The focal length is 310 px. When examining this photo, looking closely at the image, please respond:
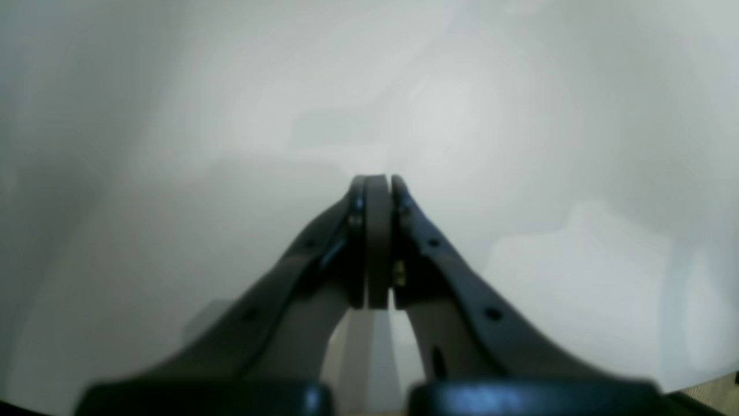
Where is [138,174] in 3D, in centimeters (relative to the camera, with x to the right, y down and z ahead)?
(-10.2, -1.6, 13.4)

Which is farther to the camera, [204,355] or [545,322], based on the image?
[545,322]

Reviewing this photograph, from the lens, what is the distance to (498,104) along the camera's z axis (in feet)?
0.48

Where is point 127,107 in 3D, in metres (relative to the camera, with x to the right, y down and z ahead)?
(-0.106, -0.044, 0.132)

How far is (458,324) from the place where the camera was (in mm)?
64

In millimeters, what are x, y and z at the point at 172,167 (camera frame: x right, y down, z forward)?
(-88, -19, 135)

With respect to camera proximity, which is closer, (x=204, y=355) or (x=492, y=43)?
(x=204, y=355)

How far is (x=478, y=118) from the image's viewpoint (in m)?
0.15

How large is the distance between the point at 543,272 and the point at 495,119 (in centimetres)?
7.7

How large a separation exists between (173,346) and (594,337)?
0.20m

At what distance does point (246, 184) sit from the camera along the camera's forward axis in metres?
0.14

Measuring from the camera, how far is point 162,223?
0.444 ft

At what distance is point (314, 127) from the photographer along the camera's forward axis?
0.458ft

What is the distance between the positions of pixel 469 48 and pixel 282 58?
0.09m

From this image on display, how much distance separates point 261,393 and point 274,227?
10.5cm

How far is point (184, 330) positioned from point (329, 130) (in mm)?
108

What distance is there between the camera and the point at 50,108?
0.13 m

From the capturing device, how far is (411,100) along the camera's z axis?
0.14m

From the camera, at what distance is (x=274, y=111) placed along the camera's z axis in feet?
0.45

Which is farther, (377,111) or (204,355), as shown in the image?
(377,111)

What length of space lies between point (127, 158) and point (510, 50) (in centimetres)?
17.7
